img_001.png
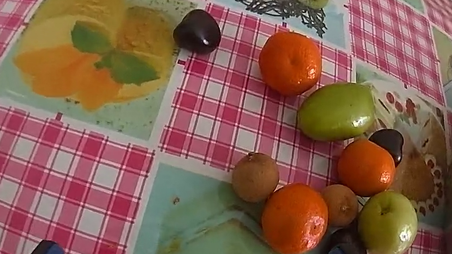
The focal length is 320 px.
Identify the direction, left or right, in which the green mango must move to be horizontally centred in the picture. left
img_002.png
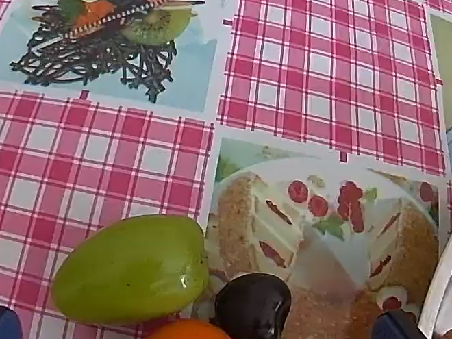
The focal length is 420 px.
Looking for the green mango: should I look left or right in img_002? left
